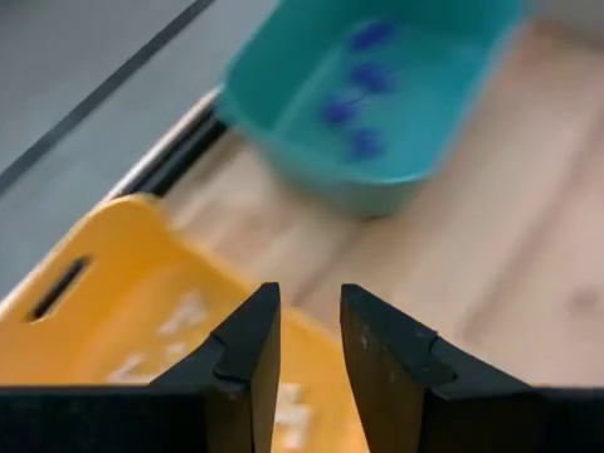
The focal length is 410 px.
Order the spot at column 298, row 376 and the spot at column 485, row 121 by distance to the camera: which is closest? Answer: The spot at column 298, row 376
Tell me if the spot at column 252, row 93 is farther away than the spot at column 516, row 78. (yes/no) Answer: No
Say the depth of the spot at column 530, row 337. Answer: Roughly 26 cm
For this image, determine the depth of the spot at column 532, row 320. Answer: Roughly 26 cm
